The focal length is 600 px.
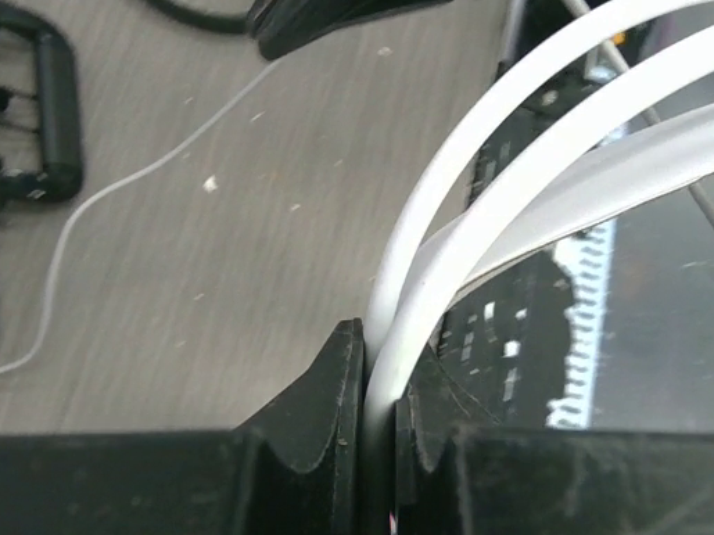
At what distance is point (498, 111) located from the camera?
0.112m

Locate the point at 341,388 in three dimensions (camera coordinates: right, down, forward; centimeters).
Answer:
(-0.2, 2.0, 9.8)

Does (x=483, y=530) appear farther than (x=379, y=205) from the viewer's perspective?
No

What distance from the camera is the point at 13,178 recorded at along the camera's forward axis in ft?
1.230

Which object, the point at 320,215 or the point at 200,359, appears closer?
the point at 200,359

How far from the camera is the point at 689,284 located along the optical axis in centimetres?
50.7

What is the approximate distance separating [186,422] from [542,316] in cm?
27.5

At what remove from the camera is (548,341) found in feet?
1.521

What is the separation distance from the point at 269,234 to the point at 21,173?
0.526ft

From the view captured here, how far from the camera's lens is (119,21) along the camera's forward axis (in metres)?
0.454

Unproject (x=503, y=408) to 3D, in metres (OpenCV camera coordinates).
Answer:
(0.110, 0.105, 0.444)

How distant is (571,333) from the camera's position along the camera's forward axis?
47.0 centimetres

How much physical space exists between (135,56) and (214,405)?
10.33 inches

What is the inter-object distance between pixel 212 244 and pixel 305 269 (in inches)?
2.67

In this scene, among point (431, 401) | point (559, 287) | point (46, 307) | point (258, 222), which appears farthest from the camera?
point (559, 287)

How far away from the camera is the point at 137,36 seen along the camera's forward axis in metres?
0.455

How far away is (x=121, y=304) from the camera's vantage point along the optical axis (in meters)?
0.407

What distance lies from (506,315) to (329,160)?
0.183 metres

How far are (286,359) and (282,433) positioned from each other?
13.60 inches

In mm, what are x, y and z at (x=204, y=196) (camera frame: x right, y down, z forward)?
(-109, -51, 437)

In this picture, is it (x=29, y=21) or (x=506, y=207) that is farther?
(x=29, y=21)

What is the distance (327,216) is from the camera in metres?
0.453

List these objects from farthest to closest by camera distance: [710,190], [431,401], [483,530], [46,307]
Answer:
1. [710,190]
2. [46,307]
3. [431,401]
4. [483,530]
